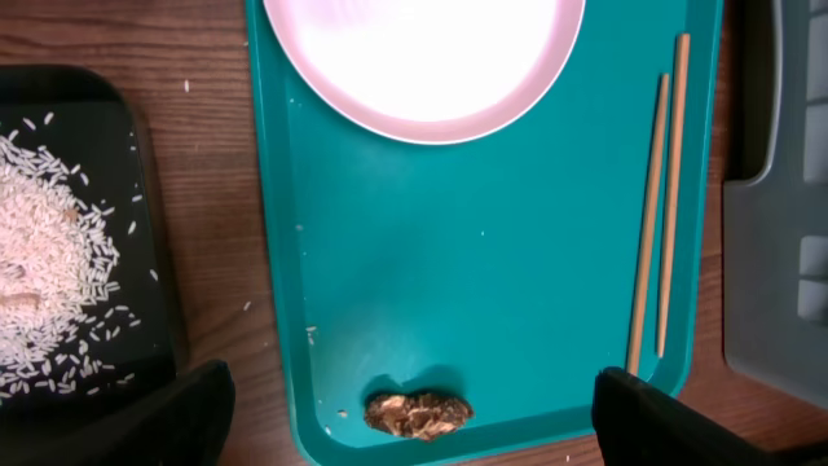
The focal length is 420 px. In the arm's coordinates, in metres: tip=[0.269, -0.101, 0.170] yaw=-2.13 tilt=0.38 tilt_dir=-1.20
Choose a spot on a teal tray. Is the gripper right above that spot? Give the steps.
Teal tray: pixel (456, 247)
Where the gripper would land: (348, 245)
Offset right in the image ≈ 0.071 m
Offset up in the image ≈ -0.004 m
Image right, in the arm's axes = (cos(yaw), sin(yaw)) = (cos(-2.13), sin(-2.13)) = (-0.531, -0.848)
Image up, in the arm's axes = (-sin(yaw), cos(yaw)) = (0.848, -0.531)
Move = offset right * image right + offset up * image up = 0.071 * (-0.531, -0.848) + (-0.004) * (0.848, -0.531) = (-0.041, -0.058) m
Target = tip + move = (0.269, -0.101) + (-0.041, -0.058) = (0.228, -0.159) m
Length of the move = sqrt((-0.041)^2 + (-0.058)^2) = 0.071 m
Lined up (within 0.02 m)? 0.071 >= 0.02, so no
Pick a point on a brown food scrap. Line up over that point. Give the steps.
Brown food scrap: pixel (427, 416)
Where the gripper would land: (348, 245)
Offset right in the image ≈ 0.048 m
Offset up in the image ≈ -0.112 m
Image right, in the arm's axes = (cos(yaw), sin(yaw)) = (cos(-2.13), sin(-2.13)) = (-0.531, -0.848)
Image up, in the arm's axes = (-sin(yaw), cos(yaw)) = (0.848, -0.531)
Move = offset right * image right + offset up * image up = 0.048 * (-0.531, -0.848) + (-0.112) * (0.848, -0.531) = (-0.120, 0.019) m
Target = tip + move = (0.269, -0.101) + (-0.120, 0.019) = (0.149, -0.082) m
Length of the move = sqrt((-0.120)^2 + 0.019^2) = 0.121 m
Lined up before moving (within 0.02 m)? 0.121 >= 0.02, so no
